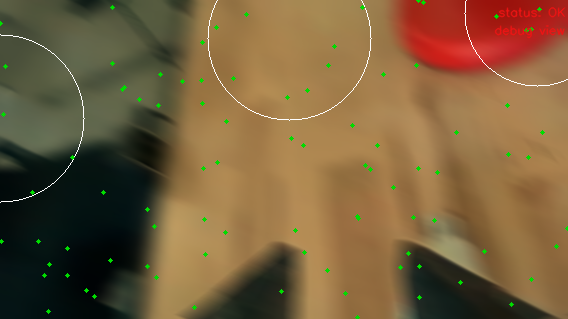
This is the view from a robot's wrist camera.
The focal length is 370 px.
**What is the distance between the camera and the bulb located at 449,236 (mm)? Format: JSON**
{"answer_mm": 257}

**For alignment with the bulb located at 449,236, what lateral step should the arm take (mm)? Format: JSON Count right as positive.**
{"right_mm": 78}

